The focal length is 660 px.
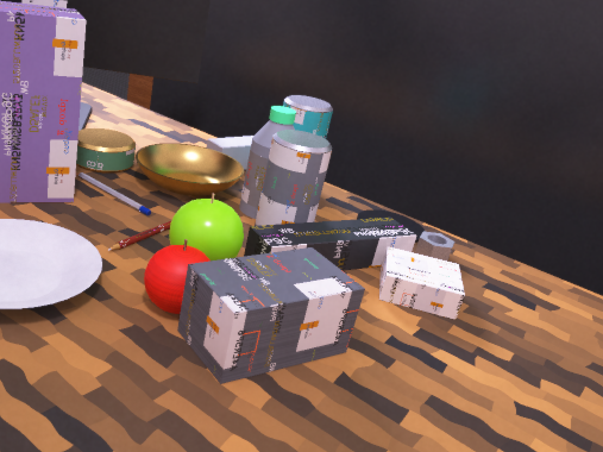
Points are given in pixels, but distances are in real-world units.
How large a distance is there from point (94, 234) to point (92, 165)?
177 mm

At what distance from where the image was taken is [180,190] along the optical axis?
31.18 inches

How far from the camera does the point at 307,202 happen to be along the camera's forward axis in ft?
2.364

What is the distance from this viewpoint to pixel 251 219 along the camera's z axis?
0.798 m

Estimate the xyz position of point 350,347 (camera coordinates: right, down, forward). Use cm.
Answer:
(4.3, 10.9, 59.1)

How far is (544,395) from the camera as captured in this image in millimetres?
593

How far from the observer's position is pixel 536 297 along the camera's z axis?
2.524 feet

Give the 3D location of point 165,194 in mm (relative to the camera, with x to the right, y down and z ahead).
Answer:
(-170, -40, 811)

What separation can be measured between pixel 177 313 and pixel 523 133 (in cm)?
72.6

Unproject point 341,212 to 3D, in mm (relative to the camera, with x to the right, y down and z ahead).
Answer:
(53, -18, 880)

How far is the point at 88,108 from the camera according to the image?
103.1cm

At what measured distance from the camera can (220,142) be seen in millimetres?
922

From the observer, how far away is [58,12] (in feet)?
2.159

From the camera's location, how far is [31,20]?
62.7 centimetres

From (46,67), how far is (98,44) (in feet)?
1.014

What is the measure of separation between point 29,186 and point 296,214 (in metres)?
0.299

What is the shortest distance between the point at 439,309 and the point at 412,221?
0.758 feet
